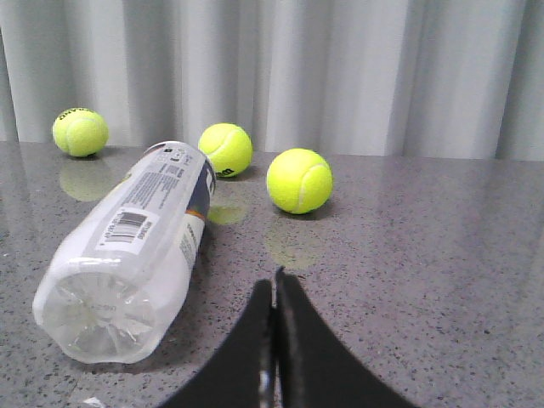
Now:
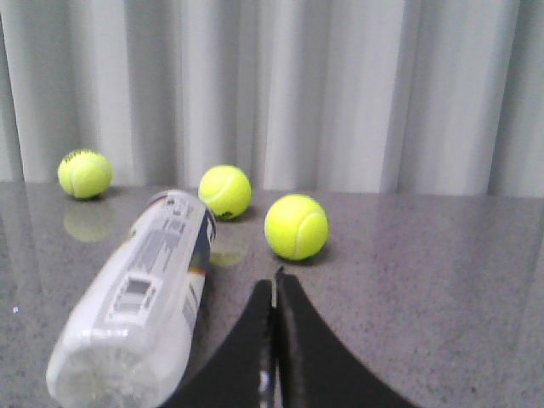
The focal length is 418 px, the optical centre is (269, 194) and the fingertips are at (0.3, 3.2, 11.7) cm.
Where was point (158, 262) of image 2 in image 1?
[155, 200]
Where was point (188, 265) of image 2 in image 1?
[186, 205]
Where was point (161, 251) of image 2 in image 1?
[157, 190]
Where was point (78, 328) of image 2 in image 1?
[67, 255]
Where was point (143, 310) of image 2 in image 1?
[137, 240]
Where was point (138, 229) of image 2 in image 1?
[133, 172]
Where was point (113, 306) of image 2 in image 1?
[105, 236]
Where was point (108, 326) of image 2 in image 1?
[99, 253]
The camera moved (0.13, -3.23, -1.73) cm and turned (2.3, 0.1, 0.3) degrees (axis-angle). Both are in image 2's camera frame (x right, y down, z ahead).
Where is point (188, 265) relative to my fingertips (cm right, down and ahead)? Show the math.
In image 1: (186, 205)
Lens distortion: small
With the camera's turn undone = (186, 205) rotated by (-2.3, -0.1, -0.3) degrees = (185, 222)
Shift in y = 222 - 265 = -43 px
Pixels from centre = 222 - 194 = 28 px
Depth = (focal length * move down - pixels from centre * move ahead) / shift = (418 * (-3.23) - 28 * (-1.73)) / (-43) = (-1350.14 - (-48.44)) / (-43) = -1301.7 / (-43) = 30.3 cm
Right of the camera = (x - centre x) * depth / focal length = (188 - 269) * 30.3 / 418 = -5.9 cm
Down from the camera = (y - centre y) * depth / focal length = (265 - 194) * 30.3 / 418 = 5.1 cm
Offset = (right, down, depth) - fingertips = (-5.9, 5.1, 30.3) - (0.3, 3.2, 11.7) = (-6.2, 1.9, 18.6) cm
Would closing now pinch that exact spot? no
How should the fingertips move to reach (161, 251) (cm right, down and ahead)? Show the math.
In image 1: (157, 190)
Lens distortion: small
With the camera's turn undone = (157, 190) rotated by (-2.3, -0.1, -0.3) degrees = (156, 207)
Shift in y = 207 - 251 = -44 px
Pixels from centre = 207 - 194 = 13 px
Depth = (focal length * move down - pixels from centre * move ahead) / shift = (418 * (-3.23) - 13 * (-1.73)) / (-44) = (-1350.14 - (-22.49)) / (-44) = -1327.65 / (-44) = 30.2 cm
Right of the camera = (x - centre x) * depth / focal length = (161 - 269) * 30.2 / 418 = -7.8 cm
Down from the camera = (y - centre y) * depth / focal length = (251 - 194) * 30.2 / 418 = 4.1 cm
Offset = (right, down, depth) - fingertips = (-7.8, 4.1, 30.2) - (0.3, 3.2, 11.7) = (-8.1, 0.9, 18.5) cm
Would closing now pinch that exact spot? no
